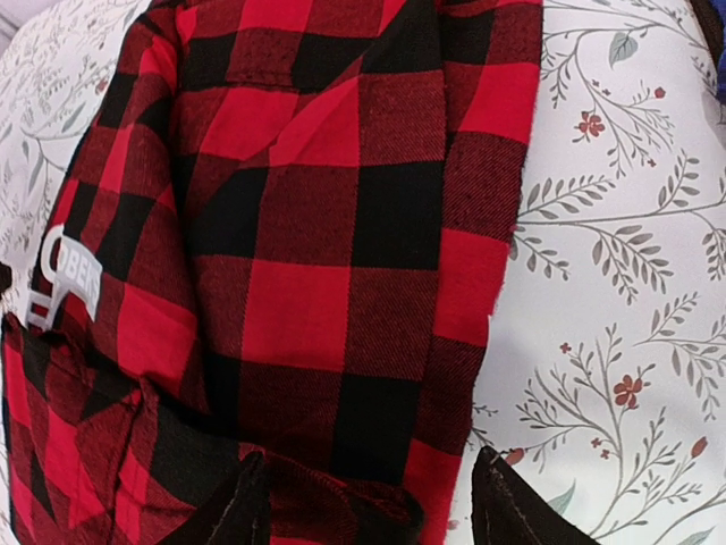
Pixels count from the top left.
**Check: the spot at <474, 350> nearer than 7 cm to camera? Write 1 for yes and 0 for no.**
0

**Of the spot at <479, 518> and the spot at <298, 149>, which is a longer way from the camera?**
spot at <298, 149>

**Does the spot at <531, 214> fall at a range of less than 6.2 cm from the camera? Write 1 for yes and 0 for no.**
0

